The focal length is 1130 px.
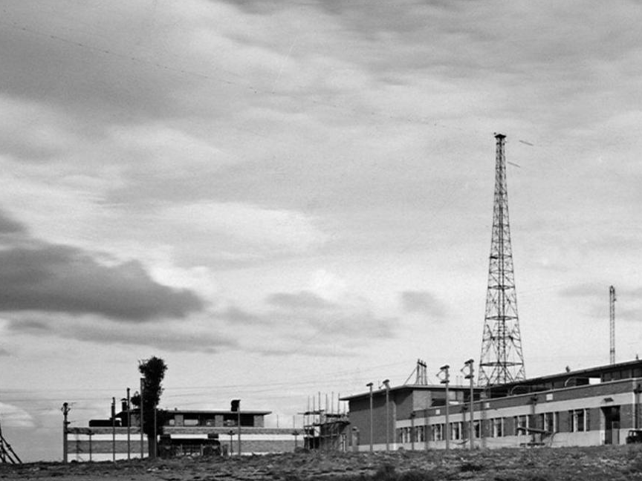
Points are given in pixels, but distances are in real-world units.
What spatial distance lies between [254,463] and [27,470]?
1479 cm

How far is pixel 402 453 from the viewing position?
250 feet

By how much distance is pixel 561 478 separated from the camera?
5339cm

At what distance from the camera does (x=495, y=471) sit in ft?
190

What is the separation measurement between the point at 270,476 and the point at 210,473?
5.18m

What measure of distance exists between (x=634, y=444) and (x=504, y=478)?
2504cm

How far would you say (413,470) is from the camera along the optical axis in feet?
196

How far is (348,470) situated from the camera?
63186 millimetres

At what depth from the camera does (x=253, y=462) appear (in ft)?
240

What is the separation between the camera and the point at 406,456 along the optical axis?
72.6m

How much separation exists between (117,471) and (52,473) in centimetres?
401

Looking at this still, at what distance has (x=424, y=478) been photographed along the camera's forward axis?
54680 mm

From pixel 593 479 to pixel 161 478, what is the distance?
927 inches

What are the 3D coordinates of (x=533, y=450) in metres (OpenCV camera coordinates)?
(13.60, 13.52, 73.07)

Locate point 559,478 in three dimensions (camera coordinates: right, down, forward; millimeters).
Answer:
(11184, 11158, 53387)

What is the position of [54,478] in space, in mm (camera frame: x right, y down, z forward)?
(-14671, 13121, 62265)

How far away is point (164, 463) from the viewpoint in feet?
253
